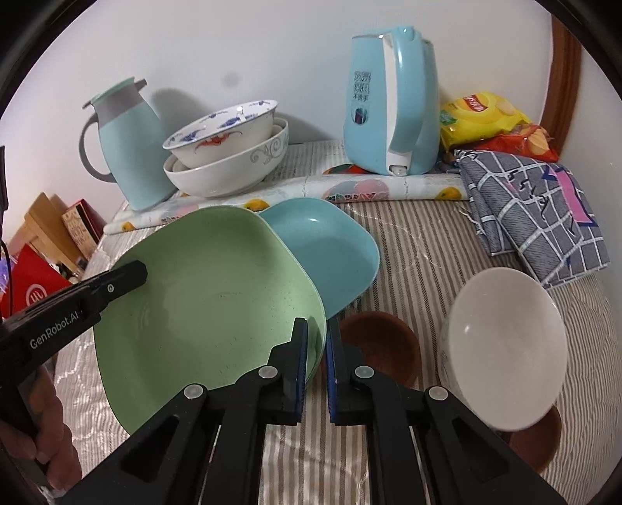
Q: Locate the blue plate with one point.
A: column 331, row 248
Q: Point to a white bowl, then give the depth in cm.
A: column 505, row 342, 16.6 centimeters
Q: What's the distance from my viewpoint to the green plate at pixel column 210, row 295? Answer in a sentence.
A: Measured from the camera, the green plate at pixel column 210, row 295 is 16.0 centimeters away.
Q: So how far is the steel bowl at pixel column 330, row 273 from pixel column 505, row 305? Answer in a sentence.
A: This image doesn't seem to have a steel bowl in it.
